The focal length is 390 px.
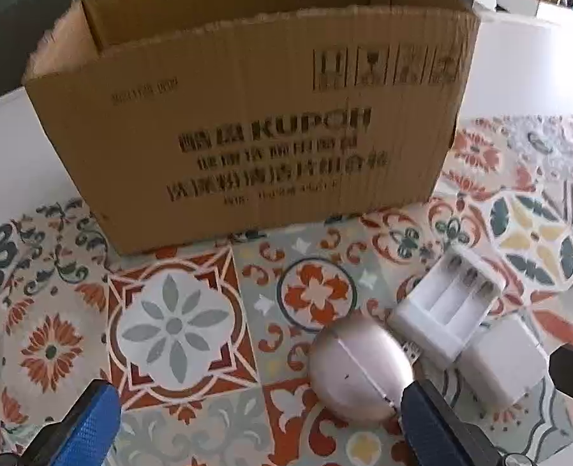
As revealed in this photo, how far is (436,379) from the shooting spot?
8.17 inches

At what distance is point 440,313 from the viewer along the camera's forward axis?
223mm

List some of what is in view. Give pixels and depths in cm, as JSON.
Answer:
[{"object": "white square adapter", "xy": [506, 365], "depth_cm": 18.2}, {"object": "white battery holder", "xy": [446, 308], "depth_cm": 22.6}, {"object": "open cardboard box", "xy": [258, 100], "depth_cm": 18.5}]

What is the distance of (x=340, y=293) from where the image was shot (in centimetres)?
24.4

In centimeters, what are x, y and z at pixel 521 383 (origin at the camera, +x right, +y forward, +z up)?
(13.1, 17.5, -7.8)

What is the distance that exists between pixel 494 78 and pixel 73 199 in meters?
0.480

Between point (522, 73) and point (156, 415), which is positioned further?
point (522, 73)

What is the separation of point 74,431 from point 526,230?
315 mm

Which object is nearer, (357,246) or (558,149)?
(357,246)

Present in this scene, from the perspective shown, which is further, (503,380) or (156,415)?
(156,415)

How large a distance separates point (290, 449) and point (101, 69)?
0.212m

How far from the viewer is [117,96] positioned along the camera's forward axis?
0.540 feet

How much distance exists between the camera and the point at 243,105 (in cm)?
18.5

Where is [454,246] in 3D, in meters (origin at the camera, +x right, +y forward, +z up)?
(0.111, 0.243, -0.006)

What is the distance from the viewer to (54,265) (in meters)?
0.267

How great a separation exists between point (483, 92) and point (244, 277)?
0.343 meters

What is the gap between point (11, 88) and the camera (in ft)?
1.625

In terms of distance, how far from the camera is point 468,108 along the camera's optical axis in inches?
14.40
